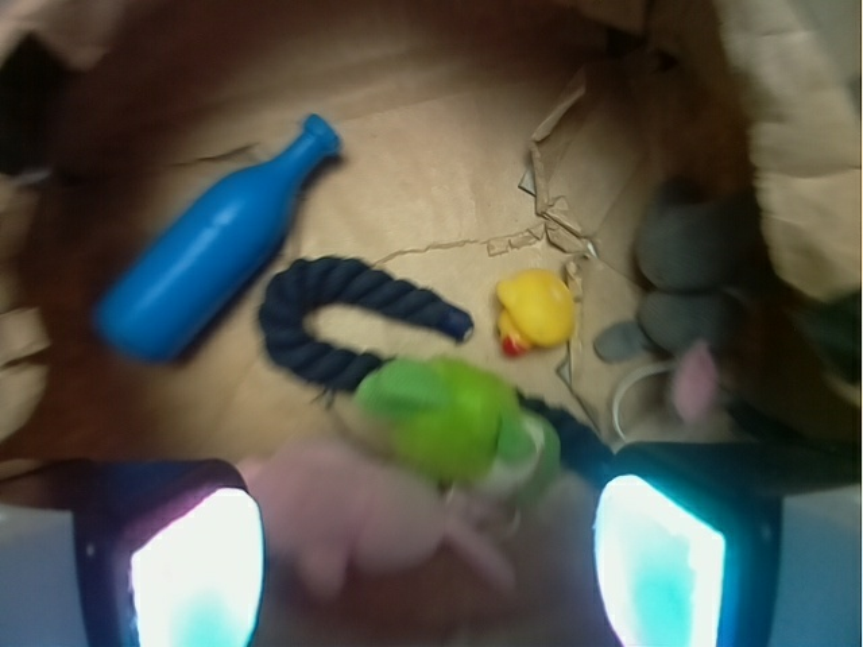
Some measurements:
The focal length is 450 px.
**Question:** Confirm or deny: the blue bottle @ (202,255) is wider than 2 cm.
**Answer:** Yep.

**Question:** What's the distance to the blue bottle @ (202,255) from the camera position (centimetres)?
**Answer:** Around 16.7 cm.

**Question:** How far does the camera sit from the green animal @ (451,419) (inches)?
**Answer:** Around 5.6 in.

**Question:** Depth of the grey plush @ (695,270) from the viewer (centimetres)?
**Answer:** Around 15.3 cm.

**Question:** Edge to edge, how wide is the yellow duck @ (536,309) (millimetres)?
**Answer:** Around 30 mm.

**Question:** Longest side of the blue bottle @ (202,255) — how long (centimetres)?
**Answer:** Around 11.9 cm.

